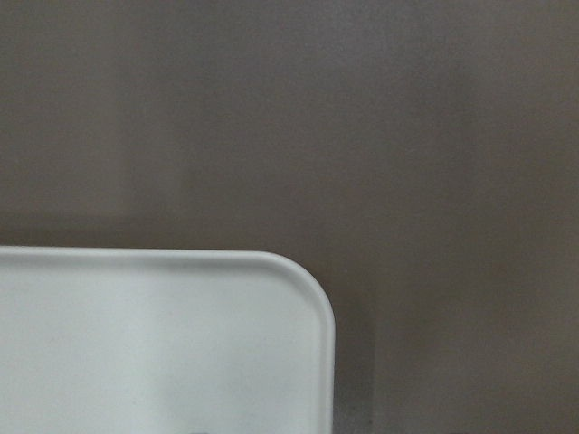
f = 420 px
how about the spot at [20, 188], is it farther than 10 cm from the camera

Yes

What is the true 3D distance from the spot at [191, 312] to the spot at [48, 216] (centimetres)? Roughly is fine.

8 cm

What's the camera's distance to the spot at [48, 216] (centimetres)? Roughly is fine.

19 cm

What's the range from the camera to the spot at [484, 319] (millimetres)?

187 mm

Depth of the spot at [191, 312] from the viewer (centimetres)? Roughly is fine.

19 cm

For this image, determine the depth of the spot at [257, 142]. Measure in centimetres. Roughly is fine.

18 cm

